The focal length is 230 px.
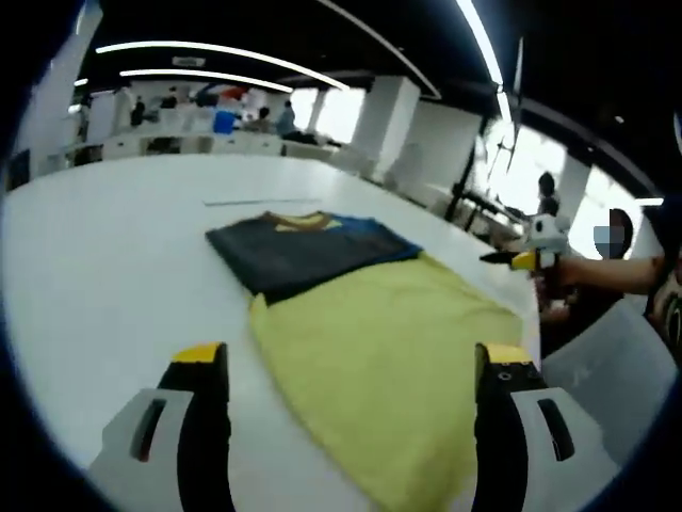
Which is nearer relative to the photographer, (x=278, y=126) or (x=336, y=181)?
(x=336, y=181)

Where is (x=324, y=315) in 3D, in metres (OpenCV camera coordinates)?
(-0.025, 0.062, 0.212)

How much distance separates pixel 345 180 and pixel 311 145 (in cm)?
198.0

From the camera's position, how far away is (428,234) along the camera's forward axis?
1.855 ft

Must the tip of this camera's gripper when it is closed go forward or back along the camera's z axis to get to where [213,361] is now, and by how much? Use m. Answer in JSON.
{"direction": "back", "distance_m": 0.046}

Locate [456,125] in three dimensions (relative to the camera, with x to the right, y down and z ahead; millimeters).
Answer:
(2193, -2576, 3777)

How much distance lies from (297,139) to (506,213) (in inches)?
97.14

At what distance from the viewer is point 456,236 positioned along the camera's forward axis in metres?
0.650

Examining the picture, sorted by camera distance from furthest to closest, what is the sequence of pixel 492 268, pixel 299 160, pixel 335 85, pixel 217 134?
pixel 335 85 → pixel 217 134 → pixel 299 160 → pixel 492 268

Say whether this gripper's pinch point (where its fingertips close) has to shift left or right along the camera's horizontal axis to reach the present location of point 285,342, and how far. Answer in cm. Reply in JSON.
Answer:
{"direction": "left", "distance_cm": 5.0}

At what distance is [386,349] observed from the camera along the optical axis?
0.195 m

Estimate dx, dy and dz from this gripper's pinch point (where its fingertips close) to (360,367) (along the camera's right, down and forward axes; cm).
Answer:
(1.1, 4.6, 4.6)

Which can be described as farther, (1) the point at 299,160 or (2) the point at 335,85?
(2) the point at 335,85

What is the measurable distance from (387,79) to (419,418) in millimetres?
4872

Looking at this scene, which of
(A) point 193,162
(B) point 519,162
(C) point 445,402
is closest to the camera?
(C) point 445,402

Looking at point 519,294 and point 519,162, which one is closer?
point 519,294

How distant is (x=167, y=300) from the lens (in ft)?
0.514

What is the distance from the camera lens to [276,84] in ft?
15.876

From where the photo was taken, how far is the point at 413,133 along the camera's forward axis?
4.346 meters

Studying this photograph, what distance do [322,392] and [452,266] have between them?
36.9 cm

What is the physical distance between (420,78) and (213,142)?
12.078ft

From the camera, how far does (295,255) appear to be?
283 millimetres

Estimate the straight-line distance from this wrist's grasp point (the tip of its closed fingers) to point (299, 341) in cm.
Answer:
6.8

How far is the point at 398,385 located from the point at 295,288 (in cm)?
13.7

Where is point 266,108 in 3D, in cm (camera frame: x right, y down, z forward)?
(-153.0, -261.2, 336.6)

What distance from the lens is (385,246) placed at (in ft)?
1.271

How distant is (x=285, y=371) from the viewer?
0.145 metres
